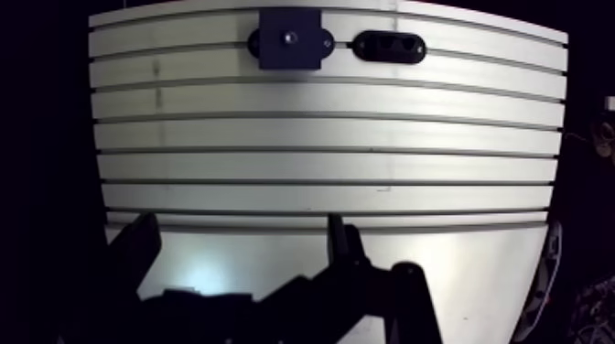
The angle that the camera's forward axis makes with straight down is 15 degrees.
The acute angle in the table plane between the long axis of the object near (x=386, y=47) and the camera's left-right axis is 2 degrees.
